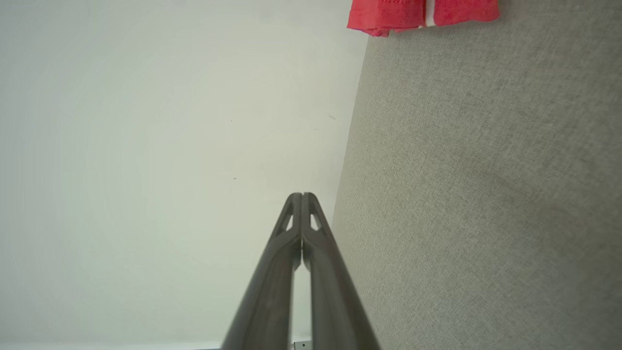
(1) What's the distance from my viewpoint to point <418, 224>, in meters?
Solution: Point <418, 224> sits about 0.205 m away.
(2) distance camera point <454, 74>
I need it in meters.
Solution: The depth is 0.166 m.
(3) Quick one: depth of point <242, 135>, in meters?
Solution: Approximately 0.529 m.
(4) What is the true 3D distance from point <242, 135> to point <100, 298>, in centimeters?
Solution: Around 66.3 cm, point to point.
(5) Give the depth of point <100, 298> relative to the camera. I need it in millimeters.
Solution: Point <100, 298> sits about 673 mm away.
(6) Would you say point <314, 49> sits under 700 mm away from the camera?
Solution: yes
